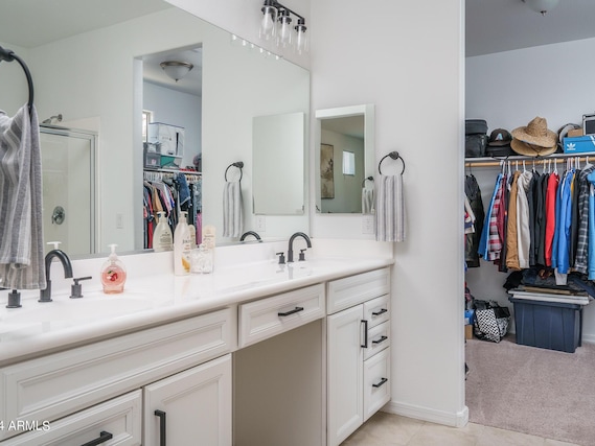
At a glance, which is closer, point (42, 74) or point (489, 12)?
point (42, 74)

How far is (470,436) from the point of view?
2.43m

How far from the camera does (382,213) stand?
8.55ft

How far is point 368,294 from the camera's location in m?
2.44

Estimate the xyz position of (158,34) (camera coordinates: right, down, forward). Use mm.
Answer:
(-578, -784, 2031)

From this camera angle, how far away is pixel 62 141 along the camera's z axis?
1665mm

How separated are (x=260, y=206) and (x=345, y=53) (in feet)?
3.42

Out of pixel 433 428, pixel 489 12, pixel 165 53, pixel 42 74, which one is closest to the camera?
pixel 42 74

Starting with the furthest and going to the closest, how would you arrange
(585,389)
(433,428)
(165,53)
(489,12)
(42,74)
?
(489,12) > (585,389) > (433,428) > (165,53) > (42,74)

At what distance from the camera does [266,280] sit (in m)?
1.85

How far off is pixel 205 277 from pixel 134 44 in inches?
38.4

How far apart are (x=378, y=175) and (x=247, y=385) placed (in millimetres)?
1336

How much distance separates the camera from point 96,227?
1.78 m

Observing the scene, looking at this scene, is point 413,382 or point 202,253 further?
point 413,382

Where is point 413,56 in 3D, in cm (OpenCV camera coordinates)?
(64, -91, 264)

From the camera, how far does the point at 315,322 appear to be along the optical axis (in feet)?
6.94

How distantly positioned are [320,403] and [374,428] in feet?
1.95

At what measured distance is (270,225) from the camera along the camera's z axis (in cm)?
274

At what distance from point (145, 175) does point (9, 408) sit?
1.15 meters

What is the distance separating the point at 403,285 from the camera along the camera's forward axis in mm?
2697

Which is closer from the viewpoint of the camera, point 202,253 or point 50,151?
point 50,151

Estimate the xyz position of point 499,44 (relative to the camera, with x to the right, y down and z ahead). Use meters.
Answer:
(1.88, -1.66, 4.45)

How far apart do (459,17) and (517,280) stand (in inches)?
105
